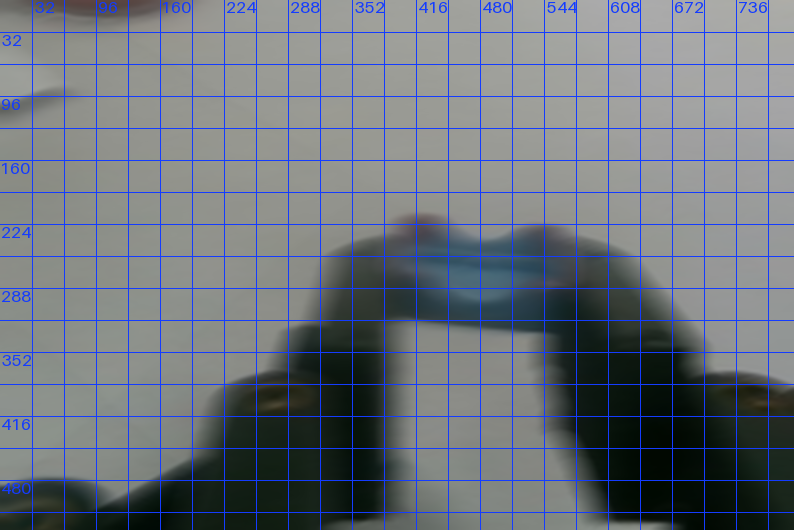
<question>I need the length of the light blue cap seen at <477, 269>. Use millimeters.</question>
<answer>22 mm.</answer>
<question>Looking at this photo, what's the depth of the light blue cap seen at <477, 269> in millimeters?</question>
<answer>82 mm.</answer>
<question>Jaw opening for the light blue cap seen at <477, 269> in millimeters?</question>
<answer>11 mm.</answer>
